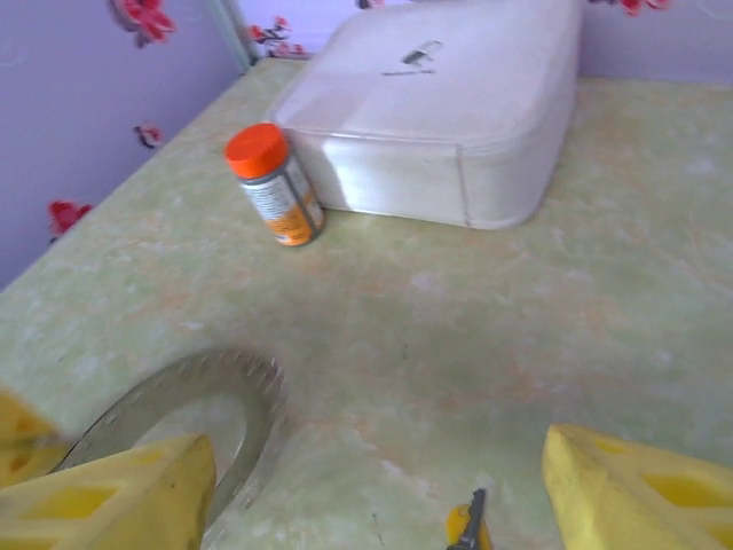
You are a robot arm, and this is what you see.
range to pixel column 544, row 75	34.4 cm
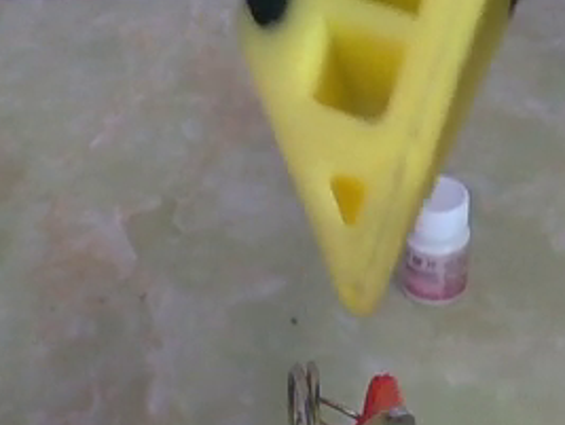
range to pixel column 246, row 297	37.4 cm
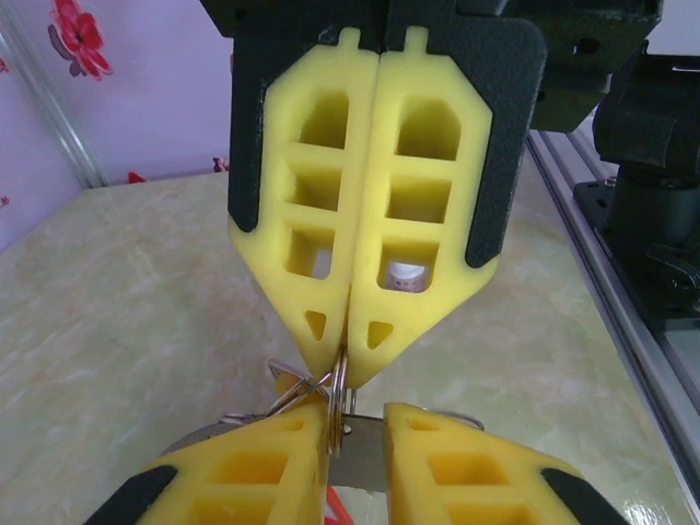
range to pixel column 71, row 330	41.5 cm
